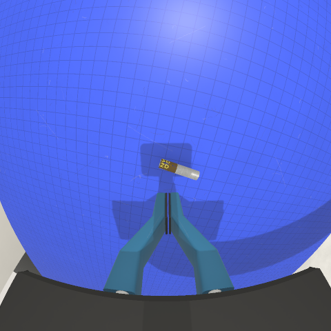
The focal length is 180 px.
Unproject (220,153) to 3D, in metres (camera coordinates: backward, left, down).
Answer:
(-0.183, -0.059, -0.013)

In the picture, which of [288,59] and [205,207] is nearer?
[288,59]

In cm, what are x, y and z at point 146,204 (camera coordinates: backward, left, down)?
(-22.1, 2.4, 5.0)

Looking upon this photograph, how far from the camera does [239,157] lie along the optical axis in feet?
0.601

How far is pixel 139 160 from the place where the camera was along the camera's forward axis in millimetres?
193

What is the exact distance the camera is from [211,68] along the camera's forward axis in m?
0.144

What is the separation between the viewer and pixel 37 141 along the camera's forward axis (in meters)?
0.190

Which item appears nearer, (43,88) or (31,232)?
(43,88)

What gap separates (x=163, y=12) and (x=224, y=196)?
0.712 ft

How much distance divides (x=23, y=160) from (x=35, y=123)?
7.2 centimetres

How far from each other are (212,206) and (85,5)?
0.282m

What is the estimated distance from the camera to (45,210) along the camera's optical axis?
248 mm

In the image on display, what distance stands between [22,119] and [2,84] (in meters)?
0.070

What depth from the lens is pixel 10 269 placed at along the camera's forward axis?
0.395 meters

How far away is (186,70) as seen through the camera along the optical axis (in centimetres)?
14.7

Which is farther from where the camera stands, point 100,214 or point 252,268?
point 252,268

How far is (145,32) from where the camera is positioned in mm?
132
